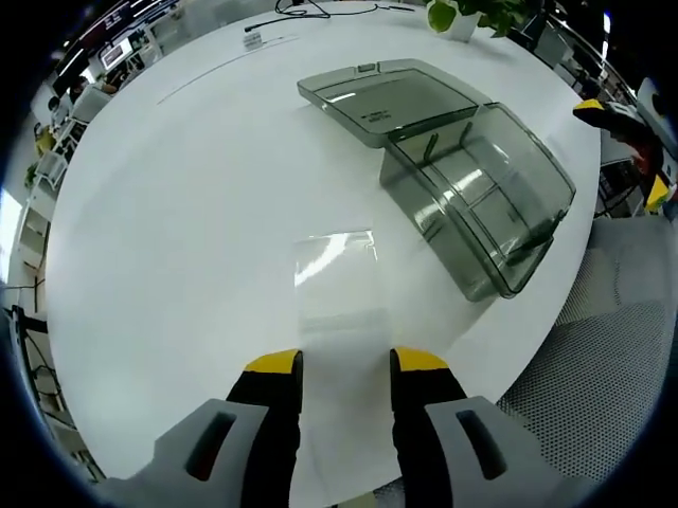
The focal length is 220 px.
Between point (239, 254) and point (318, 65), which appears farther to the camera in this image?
point (318, 65)

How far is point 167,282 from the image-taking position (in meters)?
0.134

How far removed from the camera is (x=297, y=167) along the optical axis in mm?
164

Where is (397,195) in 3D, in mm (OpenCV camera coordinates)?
(37, -40, 146)

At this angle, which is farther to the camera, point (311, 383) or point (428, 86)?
point (428, 86)

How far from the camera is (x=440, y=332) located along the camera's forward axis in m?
0.129

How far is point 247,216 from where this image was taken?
0.496 feet

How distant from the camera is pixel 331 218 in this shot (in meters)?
0.151

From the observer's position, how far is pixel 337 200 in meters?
0.156

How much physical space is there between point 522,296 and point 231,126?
31.4cm

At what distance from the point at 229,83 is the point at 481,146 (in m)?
0.334

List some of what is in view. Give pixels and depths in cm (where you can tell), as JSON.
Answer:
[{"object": "potted plant", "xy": [466, 12]}, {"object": "white table", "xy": [159, 266], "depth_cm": 13.7}, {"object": "open plastic box", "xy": [477, 200], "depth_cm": 15.8}]

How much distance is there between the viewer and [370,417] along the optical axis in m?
0.112

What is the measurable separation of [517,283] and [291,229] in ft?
0.474

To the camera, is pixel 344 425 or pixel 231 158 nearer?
pixel 344 425

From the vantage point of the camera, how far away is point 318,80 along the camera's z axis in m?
0.165

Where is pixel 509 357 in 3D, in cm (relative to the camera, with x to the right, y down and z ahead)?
(12.6, 7.9, 12.2)

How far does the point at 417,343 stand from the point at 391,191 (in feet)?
0.341
